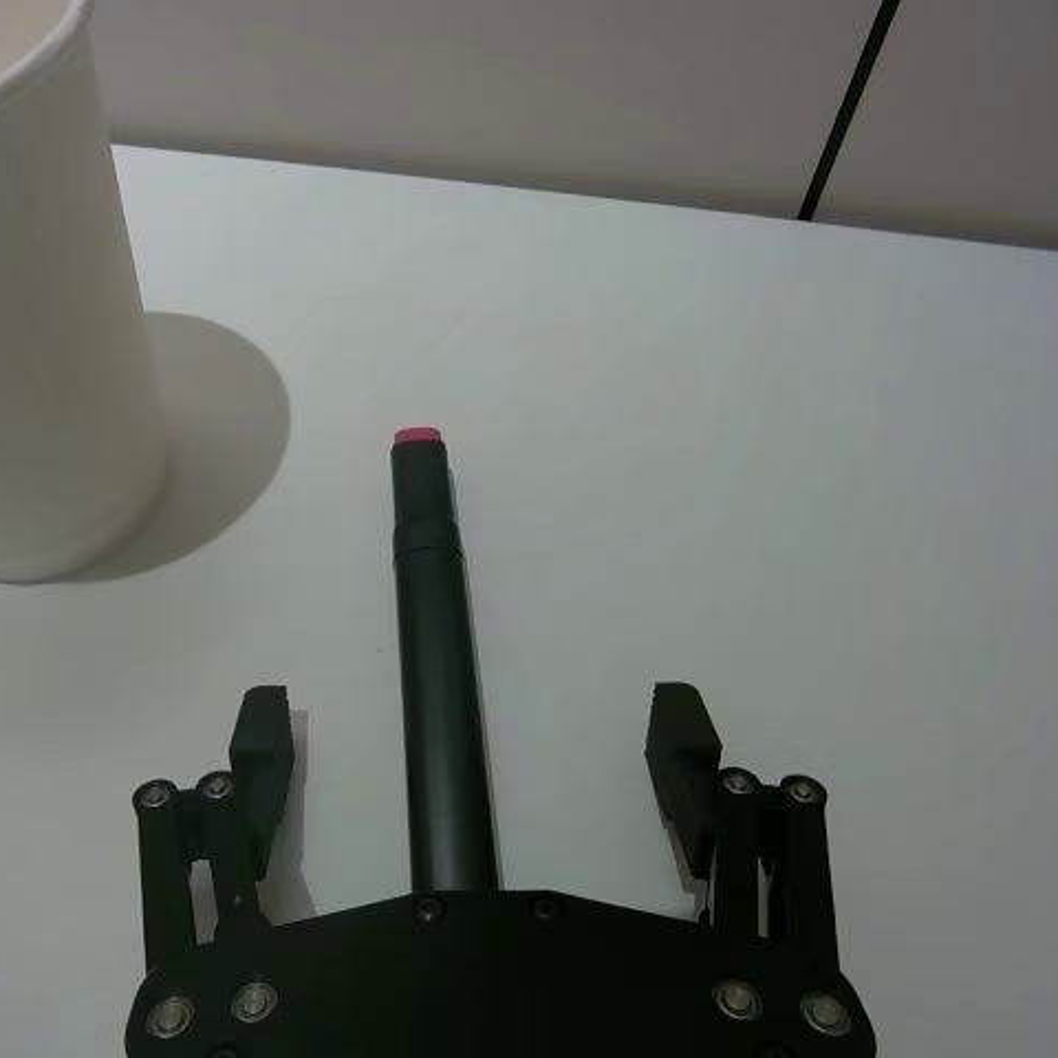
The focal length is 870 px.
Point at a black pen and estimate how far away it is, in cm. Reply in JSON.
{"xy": [448, 787], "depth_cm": 16.0}
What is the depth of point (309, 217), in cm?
28.0
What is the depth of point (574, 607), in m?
0.20
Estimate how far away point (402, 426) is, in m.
0.23
